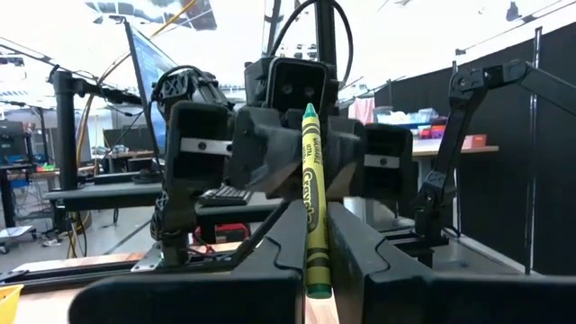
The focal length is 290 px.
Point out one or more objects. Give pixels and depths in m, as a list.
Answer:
- green-yellow crayon [313, 194]: 0.109 m

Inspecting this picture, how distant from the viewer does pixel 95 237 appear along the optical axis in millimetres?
3398

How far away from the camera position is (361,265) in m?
0.063

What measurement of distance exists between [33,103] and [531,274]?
234.22 inches

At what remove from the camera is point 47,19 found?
332.5 centimetres

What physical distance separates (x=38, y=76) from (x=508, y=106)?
5.451 meters

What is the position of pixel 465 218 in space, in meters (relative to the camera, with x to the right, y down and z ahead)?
(1.661, 0.508, 2.745)

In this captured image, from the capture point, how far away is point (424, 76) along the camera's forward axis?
10.014 ft

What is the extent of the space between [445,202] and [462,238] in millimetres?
2548

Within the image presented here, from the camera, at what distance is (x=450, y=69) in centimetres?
269.7

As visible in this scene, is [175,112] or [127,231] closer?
[175,112]

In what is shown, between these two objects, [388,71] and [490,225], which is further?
[388,71]

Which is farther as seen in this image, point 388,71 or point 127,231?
point 388,71

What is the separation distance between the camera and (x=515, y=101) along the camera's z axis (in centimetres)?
209.7

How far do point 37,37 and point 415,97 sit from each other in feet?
14.396

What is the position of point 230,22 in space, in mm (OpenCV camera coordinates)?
(-777, -1843, 3771)

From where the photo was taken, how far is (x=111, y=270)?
24.64 inches

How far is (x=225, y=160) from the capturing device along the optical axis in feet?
0.716
